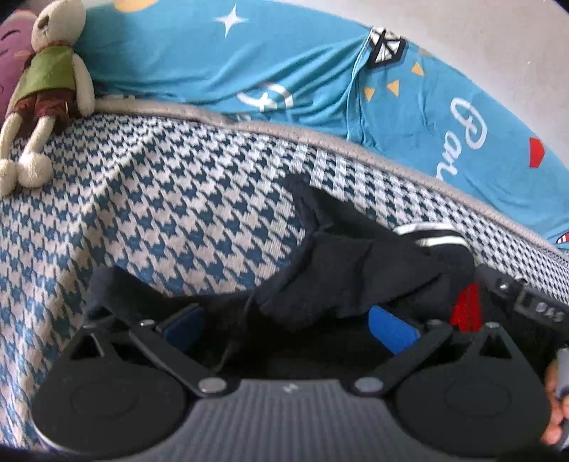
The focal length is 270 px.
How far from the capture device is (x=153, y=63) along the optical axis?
271 mm

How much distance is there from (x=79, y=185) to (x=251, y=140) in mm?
201

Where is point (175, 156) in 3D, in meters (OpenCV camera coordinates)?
(-0.120, -0.092, 0.248)

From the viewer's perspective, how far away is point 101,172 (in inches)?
8.43

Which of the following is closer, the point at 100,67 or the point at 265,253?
the point at 265,253

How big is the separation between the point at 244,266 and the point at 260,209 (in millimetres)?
60

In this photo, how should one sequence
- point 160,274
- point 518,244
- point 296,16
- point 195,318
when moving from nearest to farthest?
point 195,318, point 160,274, point 296,16, point 518,244

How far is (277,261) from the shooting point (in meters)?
0.206

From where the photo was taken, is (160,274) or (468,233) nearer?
(160,274)

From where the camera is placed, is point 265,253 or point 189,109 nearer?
point 265,253

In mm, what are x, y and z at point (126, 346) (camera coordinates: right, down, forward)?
(-57, 36, 75)

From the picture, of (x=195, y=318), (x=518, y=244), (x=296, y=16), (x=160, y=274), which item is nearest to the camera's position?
(x=195, y=318)

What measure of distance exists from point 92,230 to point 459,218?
1.366 feet

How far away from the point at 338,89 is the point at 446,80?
0.161 m

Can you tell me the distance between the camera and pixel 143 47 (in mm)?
254

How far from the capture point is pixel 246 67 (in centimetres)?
28.1

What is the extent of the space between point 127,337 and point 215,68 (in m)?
0.337

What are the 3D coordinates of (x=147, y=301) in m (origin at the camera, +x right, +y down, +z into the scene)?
(-0.082, 0.032, 0.135)

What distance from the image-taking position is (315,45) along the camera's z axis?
0.261 m

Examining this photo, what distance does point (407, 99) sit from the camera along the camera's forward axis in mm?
289

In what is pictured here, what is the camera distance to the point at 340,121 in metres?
0.314

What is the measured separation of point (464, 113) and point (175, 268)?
408 millimetres

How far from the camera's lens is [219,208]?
222 mm
